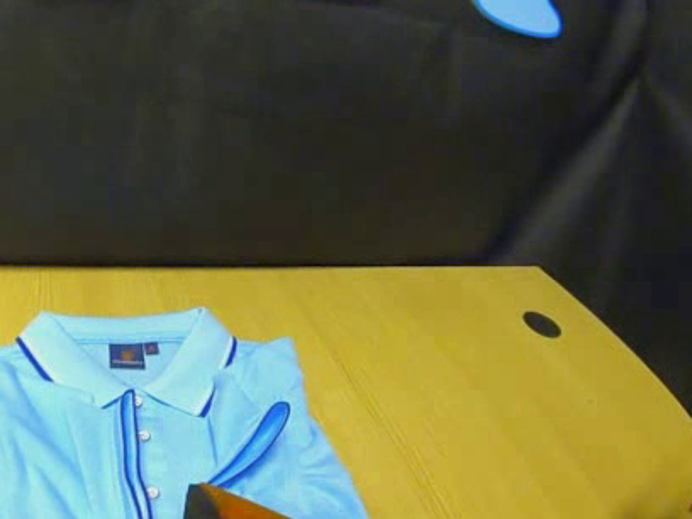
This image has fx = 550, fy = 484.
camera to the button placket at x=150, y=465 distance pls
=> Roughly 283 mm.
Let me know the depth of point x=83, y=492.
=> Roughly 244 mm.
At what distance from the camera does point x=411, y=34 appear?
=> Roughly 490 mm.
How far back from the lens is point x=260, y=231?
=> Roughly 531 mm.
